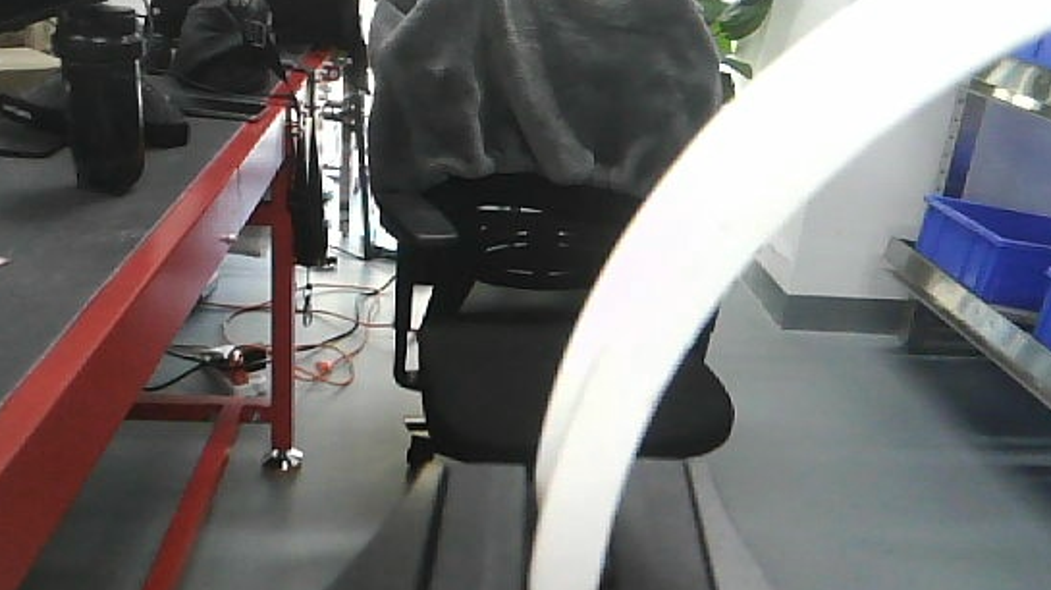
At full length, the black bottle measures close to 0.213 m.
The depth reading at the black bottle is 1.062 m.
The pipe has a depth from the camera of 0.085 m.
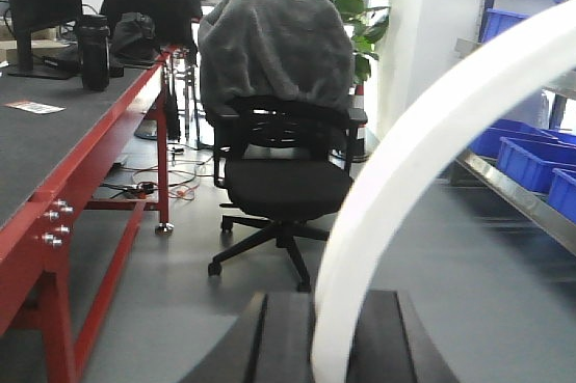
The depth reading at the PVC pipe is 0.077 m.
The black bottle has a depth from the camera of 1.461 m.
